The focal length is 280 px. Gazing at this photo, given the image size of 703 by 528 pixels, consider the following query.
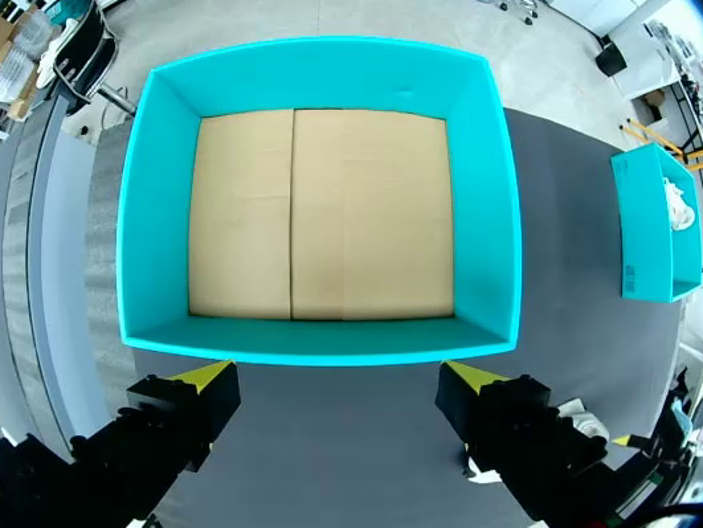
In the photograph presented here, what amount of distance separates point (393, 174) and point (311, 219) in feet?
0.395

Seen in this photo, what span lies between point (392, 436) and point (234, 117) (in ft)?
1.679

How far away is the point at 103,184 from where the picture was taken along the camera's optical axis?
12.93 inches

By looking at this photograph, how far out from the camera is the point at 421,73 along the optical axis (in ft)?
0.835

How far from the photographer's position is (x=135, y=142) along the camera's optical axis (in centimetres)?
19.9

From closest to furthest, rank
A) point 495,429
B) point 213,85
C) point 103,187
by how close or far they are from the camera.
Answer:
point 495,429
point 213,85
point 103,187

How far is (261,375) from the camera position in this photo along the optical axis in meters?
0.342

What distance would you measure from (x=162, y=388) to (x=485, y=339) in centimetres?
25.0

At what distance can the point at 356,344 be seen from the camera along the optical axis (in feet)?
0.793

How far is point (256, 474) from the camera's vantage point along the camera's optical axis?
343mm

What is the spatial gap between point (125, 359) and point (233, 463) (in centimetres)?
25.0

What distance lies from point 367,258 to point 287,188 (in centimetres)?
13.3

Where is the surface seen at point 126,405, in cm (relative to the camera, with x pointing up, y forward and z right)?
(-26.1, 33.4, -40.2)

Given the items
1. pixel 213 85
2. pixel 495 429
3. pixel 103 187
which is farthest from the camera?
pixel 103 187

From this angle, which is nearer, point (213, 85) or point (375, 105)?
point (213, 85)

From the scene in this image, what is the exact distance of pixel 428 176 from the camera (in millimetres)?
349

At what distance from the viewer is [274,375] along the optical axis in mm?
343

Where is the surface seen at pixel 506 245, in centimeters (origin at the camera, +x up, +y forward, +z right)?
(1.6, 23.0, 14.3)

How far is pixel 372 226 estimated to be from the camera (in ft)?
1.132

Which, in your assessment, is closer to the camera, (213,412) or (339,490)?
(213,412)

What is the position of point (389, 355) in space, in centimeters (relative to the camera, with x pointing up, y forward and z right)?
(-7.2, 21.1, 3.0)

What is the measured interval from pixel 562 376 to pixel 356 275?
0.421 metres

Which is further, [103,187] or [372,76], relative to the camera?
[103,187]
